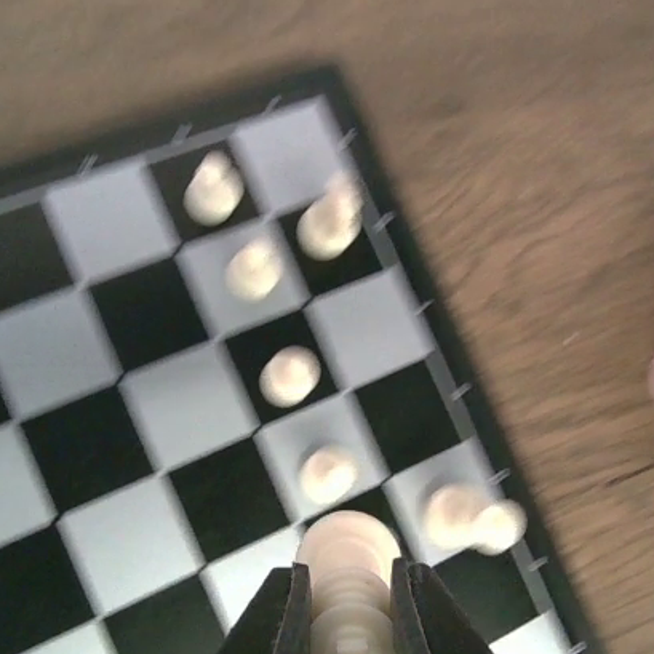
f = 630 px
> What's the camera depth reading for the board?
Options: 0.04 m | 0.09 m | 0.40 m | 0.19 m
0.19 m
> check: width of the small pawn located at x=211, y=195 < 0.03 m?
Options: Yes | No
Yes
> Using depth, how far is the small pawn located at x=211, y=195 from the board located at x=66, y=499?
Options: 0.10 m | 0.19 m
0.10 m
